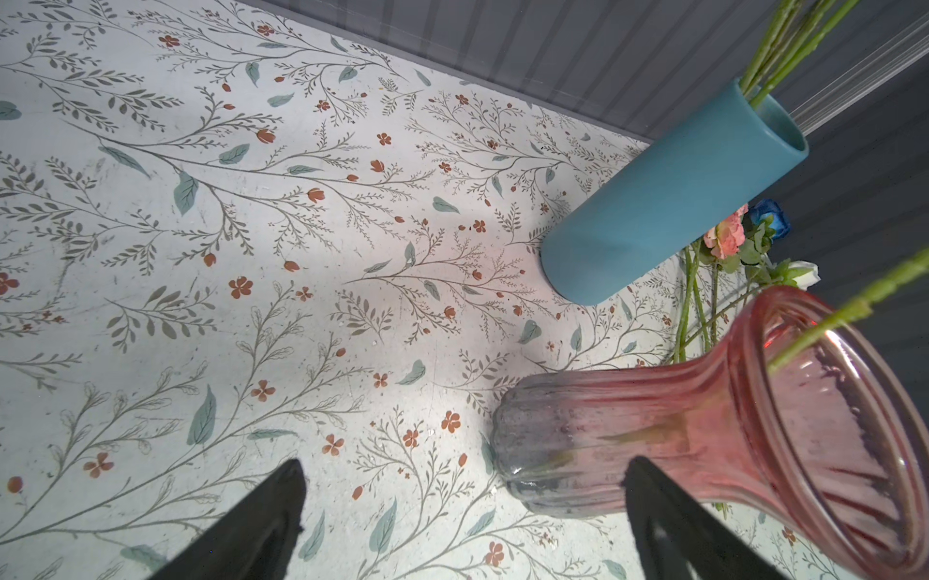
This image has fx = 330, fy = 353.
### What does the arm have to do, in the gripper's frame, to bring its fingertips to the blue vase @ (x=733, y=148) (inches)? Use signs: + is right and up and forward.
(7, 3, 7)

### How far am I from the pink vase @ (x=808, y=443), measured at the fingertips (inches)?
7

